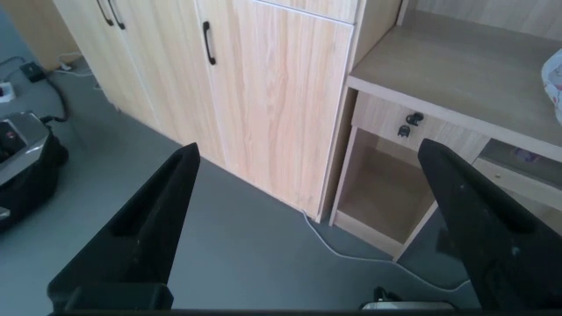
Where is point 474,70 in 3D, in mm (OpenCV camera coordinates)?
(420, -207, 617)

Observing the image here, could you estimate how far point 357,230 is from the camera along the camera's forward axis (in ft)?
3.273

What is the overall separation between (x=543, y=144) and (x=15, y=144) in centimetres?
177.4

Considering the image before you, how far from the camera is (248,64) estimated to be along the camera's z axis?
29.32 inches

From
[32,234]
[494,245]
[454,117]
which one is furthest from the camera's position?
[32,234]

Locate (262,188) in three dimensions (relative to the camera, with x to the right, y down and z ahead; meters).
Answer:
(-0.064, 0.083, 1.102)

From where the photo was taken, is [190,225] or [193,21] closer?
[193,21]

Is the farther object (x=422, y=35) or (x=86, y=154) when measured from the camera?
(x=86, y=154)

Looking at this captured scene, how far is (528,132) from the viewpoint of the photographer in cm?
49.9

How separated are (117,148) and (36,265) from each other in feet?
1.800

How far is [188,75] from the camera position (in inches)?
36.23

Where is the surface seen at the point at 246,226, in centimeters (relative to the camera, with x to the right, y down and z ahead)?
(-12.2, 22.2, 108.1)

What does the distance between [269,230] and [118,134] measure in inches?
35.90

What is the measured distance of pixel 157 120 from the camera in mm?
1264

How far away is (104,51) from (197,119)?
1.634ft

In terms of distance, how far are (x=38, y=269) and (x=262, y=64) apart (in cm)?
106.6

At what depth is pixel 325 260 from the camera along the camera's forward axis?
99.0 cm

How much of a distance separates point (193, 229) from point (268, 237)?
11.13 inches

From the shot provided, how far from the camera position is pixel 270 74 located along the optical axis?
2.359 ft

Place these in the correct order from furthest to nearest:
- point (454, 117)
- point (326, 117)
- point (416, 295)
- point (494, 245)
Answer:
point (416, 295) > point (326, 117) > point (454, 117) > point (494, 245)

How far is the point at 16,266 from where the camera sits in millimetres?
1046

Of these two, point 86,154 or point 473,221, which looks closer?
point 473,221

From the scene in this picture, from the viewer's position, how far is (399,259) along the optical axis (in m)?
0.977
